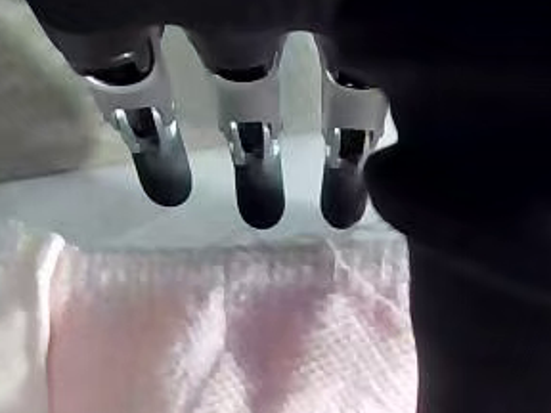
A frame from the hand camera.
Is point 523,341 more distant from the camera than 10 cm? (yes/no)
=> No.
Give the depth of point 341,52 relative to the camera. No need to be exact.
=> 0.07 m.
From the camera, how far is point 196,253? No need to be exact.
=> 0.17 m.
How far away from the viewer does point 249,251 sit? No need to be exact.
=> 0.16 m.
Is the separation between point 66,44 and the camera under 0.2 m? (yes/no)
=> Yes.
